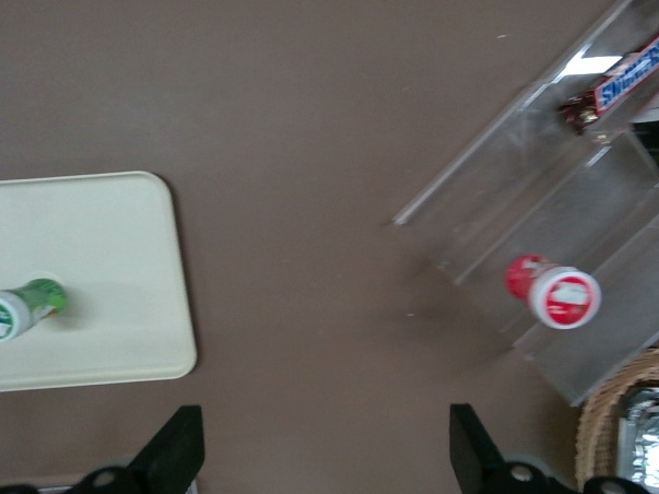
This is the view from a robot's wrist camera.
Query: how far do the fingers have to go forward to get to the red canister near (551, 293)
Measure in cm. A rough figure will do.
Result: 21 centimetres
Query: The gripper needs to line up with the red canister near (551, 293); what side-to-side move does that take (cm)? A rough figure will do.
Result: 18 centimetres right
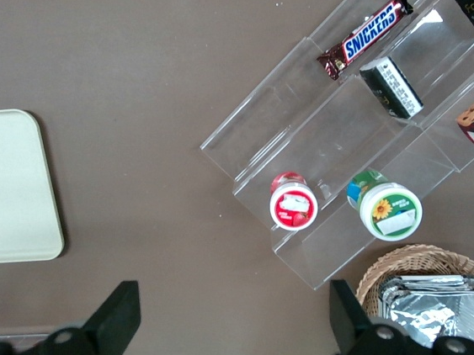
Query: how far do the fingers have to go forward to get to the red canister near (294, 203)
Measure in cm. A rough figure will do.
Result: 22 centimetres
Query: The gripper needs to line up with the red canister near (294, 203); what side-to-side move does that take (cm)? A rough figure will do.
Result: 5 centimetres right
